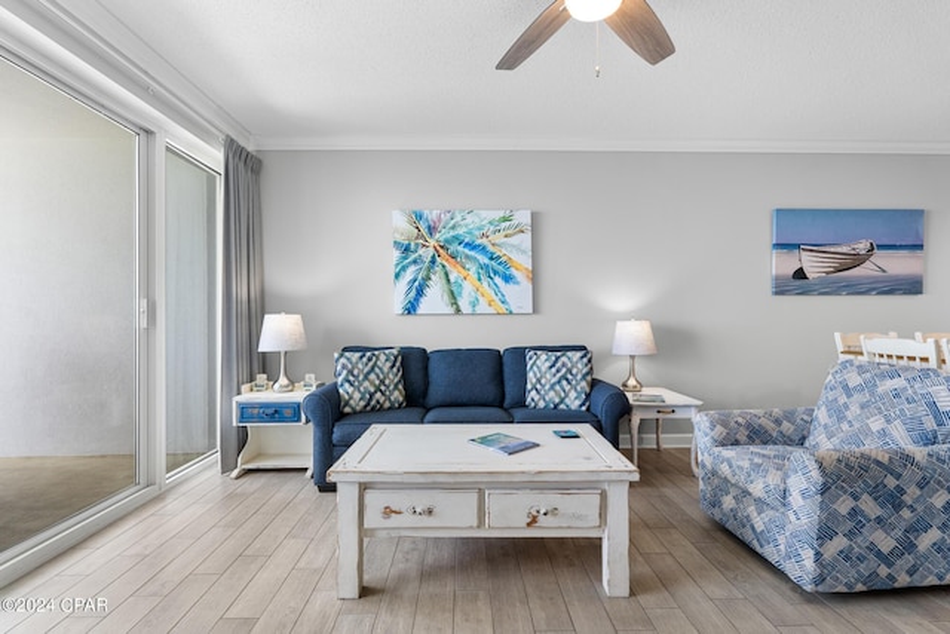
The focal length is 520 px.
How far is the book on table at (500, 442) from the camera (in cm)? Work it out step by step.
Opposite edges: (469, 439), (538, 445)
Physical size ≈ 32.3 cm
Size in the image = √((538 − 469)² + (445 − 439)²) = 69 px
Depth = focal length × physical size ÷ size in the image = 520 × 32.3 ÷ 69 = 243.4 cm
